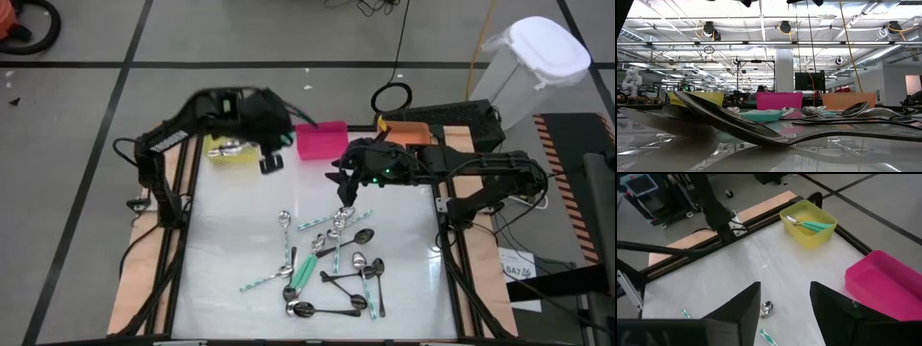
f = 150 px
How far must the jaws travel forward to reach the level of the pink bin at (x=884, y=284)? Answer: 270 millimeters
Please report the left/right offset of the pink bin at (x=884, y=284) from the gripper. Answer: right: 298 millimeters
